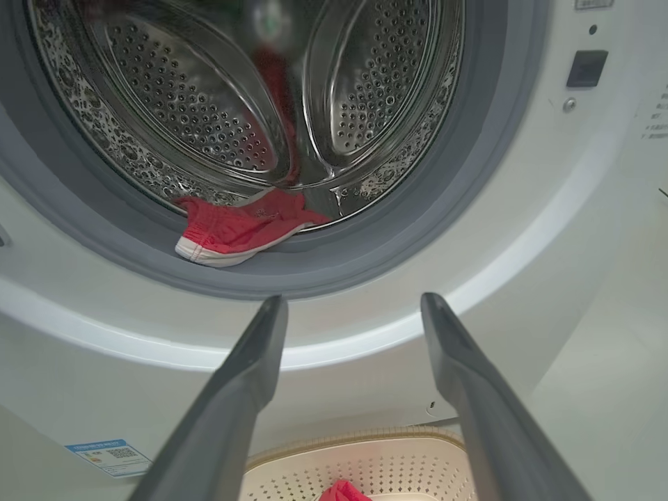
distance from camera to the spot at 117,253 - 9.2 inches
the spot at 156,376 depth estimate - 11.5 inches
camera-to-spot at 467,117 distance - 8.5 inches
